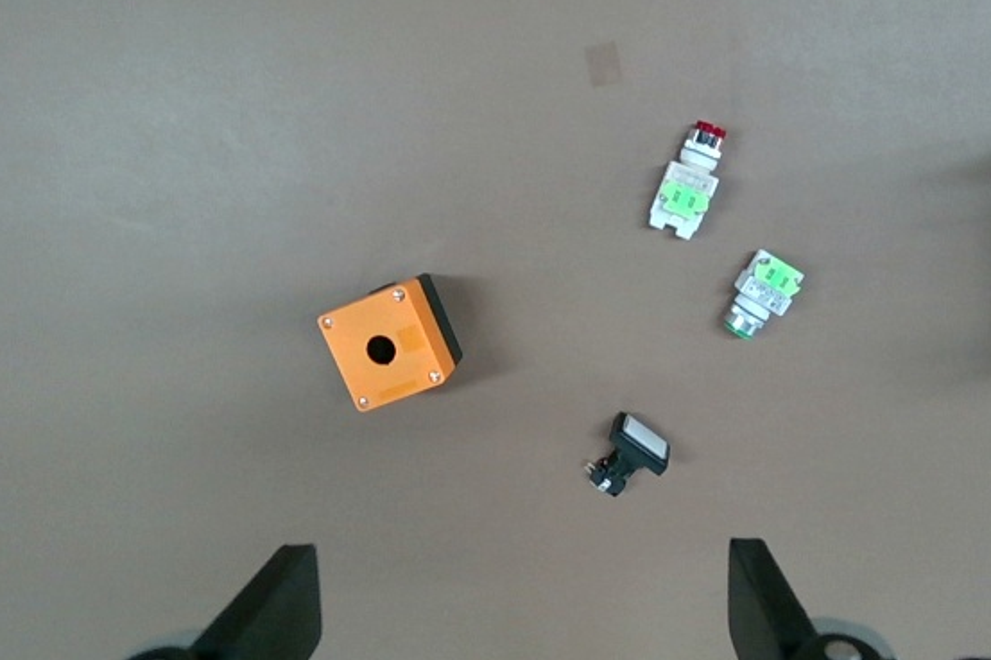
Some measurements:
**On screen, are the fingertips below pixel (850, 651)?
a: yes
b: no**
b: no

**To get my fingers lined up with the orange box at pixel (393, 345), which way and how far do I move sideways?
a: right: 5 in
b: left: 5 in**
b: left: 5 in

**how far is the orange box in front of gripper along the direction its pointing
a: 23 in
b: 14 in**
b: 14 in

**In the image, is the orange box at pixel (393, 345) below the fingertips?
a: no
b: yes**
a: no

